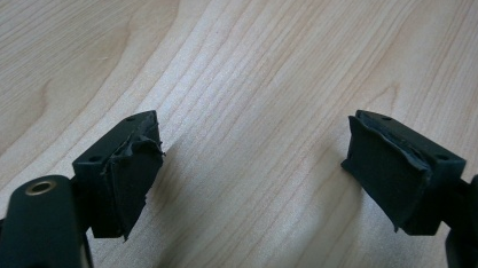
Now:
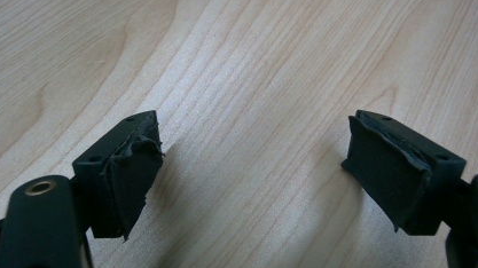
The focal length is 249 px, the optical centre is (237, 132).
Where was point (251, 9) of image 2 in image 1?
[253, 7]
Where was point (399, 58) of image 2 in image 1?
[400, 56]
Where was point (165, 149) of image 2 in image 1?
[167, 145]
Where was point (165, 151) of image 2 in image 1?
[166, 149]
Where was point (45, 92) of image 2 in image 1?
[49, 88]
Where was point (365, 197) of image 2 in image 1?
[365, 194]
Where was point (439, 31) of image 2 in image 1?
[441, 29]
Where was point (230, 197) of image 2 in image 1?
[232, 192]
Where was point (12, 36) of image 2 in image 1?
[16, 32]
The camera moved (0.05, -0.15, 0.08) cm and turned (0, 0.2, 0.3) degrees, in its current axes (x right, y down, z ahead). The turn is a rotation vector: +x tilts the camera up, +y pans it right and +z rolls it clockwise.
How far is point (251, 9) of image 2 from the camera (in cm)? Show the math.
In image 1: (253, 7)
Lens distortion: small
With the camera's turn undone = (253, 7) rotated by (0, -0.2, -0.3) degrees = (251, 7)
Parallax in y = 7 - 9 = -2 px, too small to triangulate
Estimated depth ≈ 13.7 cm
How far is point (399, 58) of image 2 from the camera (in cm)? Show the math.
In image 1: (400, 56)
Lens distortion: small
With the camera's turn undone = (400, 56) rotated by (0, -0.2, -0.3) degrees = (398, 55)
Parallax in y = 55 - 58 = -3 px, too small to triangulate
Estimated depth ≈ 12.3 cm
